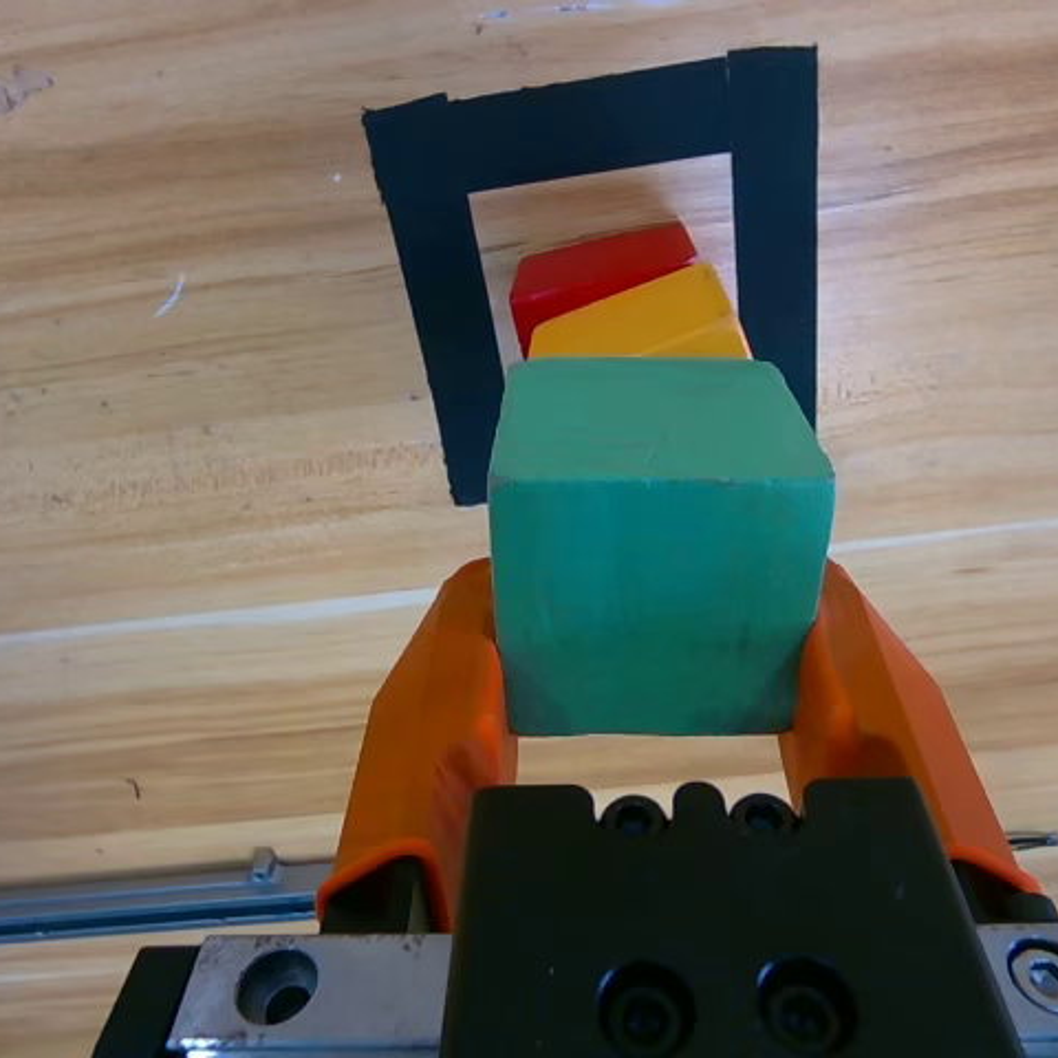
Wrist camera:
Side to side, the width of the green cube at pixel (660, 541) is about 3.9cm.
